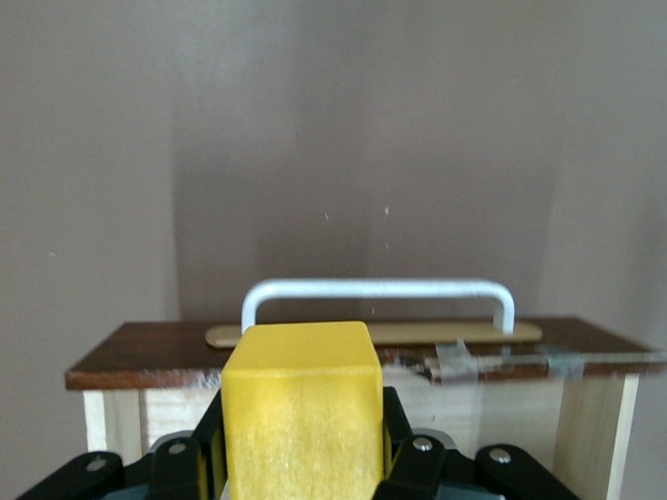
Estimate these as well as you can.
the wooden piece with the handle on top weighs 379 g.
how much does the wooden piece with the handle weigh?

it weighs 379 g.

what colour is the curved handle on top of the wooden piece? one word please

white

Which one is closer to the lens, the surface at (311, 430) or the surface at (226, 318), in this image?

the surface at (311, 430)

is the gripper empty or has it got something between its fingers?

it's got a block between its fingers.

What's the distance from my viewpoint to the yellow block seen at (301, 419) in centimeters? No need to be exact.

about 13 centimetres

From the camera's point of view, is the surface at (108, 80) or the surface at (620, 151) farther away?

the surface at (620, 151)

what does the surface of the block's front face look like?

it looks mottled and a bit worn, with paler streaks showing through the paint.

